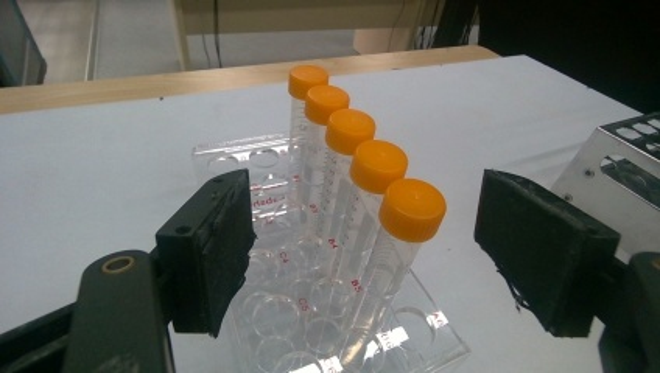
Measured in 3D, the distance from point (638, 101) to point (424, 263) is 105.7cm.
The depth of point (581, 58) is 103.6cm.
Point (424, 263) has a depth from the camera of 24.3cm.
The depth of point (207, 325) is 7.0cm.
